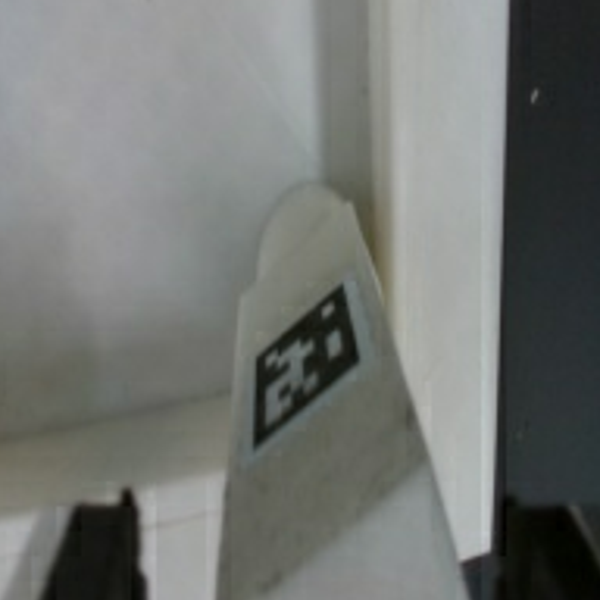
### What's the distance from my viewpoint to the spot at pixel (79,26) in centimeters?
Somewhere near 12.8 cm.

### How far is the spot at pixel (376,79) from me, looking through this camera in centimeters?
13.2 cm from the camera.

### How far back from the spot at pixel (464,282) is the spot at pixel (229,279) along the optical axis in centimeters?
Roughly 2.2 cm.

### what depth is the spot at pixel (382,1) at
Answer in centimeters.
Its depth is about 11.7 cm.

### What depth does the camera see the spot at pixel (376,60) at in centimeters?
Maybe 13.1 cm.

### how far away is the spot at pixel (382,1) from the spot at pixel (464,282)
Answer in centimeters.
Best guess: 4.4 cm.

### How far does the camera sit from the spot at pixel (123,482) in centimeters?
Roughly 13.3 cm from the viewpoint.

